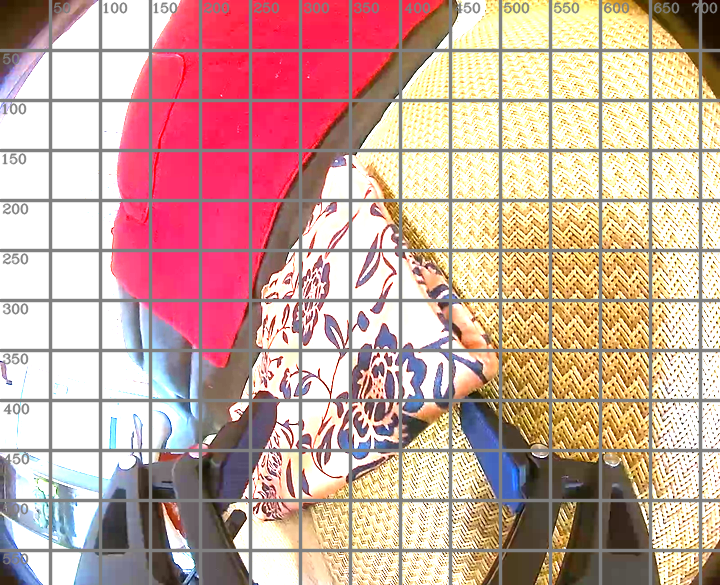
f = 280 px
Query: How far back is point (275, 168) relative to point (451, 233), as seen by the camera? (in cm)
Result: approx. 20.6 centimeters
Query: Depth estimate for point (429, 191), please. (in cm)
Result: approx. 19.0 centimeters
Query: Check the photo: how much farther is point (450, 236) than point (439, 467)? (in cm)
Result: approx. 3.0 centimeters
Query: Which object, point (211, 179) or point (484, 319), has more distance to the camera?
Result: point (211, 179)
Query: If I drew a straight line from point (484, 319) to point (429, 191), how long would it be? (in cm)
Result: approx. 10.7 centimeters
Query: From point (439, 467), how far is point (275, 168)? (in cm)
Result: approx. 43.0 centimeters
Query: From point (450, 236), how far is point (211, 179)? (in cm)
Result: approx. 41.7 centimeters
